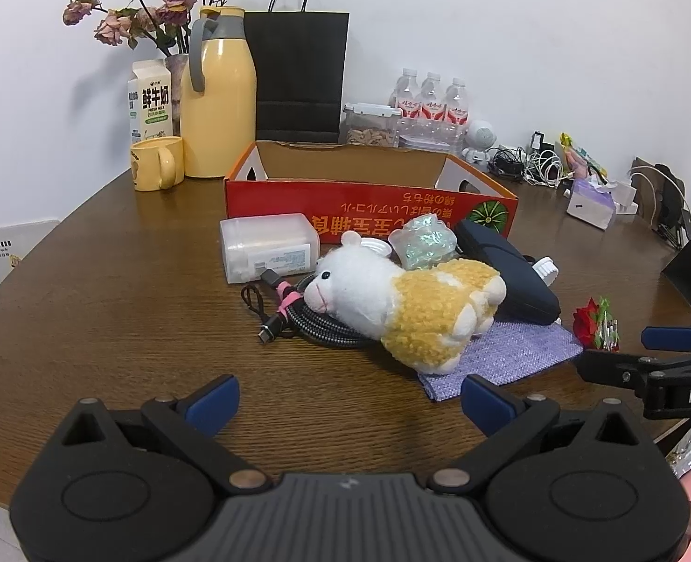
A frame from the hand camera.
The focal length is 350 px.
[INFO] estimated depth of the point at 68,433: 6 cm
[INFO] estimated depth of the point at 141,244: 35 cm
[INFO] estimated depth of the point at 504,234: 39 cm
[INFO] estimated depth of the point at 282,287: 27 cm
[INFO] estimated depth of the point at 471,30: 67 cm
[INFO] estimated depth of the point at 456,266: 23 cm
